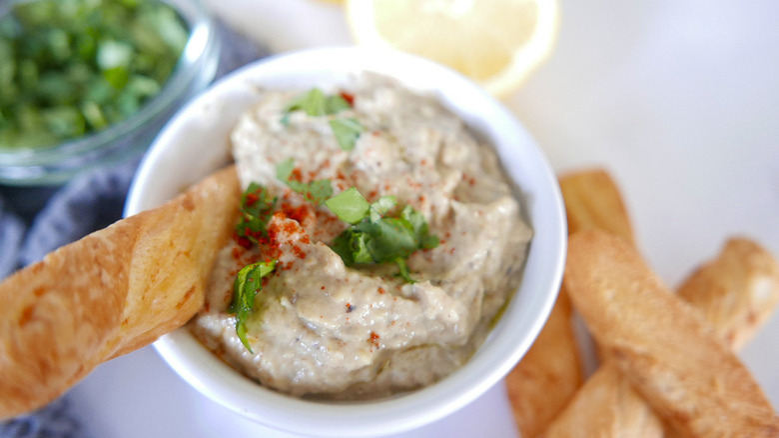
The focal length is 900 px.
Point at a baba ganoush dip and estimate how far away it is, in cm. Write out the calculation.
Pixel: (364, 299)
Endpoints: (304, 395), (423, 98)
Apparent span = sqrt((423 - 304)^2 + (395 - 98)^2) = 320 px
Real span: about 6.5 cm
Distance from the camera = focal length * real span / apparent span = 900 * 6.5 / 320 = 18.3 cm
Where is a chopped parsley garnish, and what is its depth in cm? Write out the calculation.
Pixel: (379, 231)
Endpoints: (325, 204), (437, 245)
Apparent span = sqrt((437 - 325)^2 + (245 - 204)^2) = 119 px
Real span: about 2.4 cm
Distance from the camera = focal length * real span / apparent span = 900 * 2.4 / 119 = 18.2 cm
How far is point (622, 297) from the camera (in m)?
0.21
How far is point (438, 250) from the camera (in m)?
0.18
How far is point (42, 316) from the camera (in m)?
0.15
